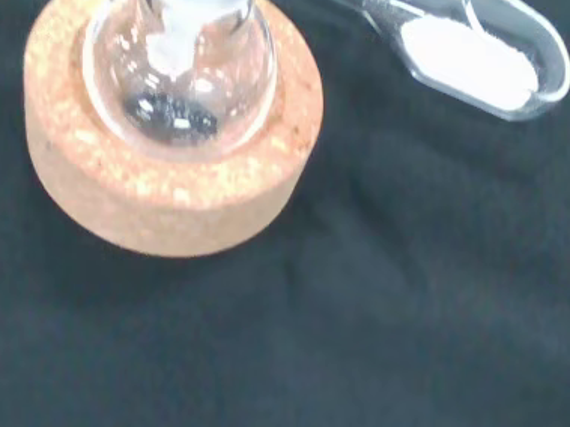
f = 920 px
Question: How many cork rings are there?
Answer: One cork ring

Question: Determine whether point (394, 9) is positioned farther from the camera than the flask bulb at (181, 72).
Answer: Yes.

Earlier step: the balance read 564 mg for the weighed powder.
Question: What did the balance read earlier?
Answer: The balance read 564 mg.

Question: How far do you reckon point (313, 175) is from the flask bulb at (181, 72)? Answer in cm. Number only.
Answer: 6.4

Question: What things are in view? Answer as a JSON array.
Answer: ["round glass flask", "cork ring", "clear scoop", "white powder", "dark cloth"]

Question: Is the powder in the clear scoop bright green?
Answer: No, the powder in the clear scoop is white.

